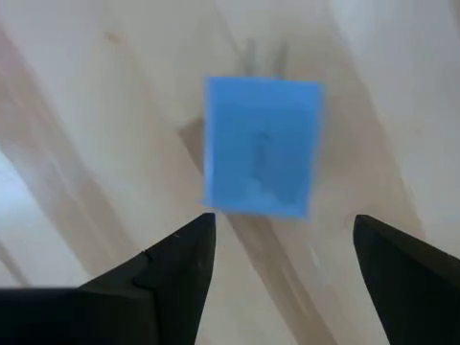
The distance from the fingertips to the light blue block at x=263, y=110 is 4.5cm.
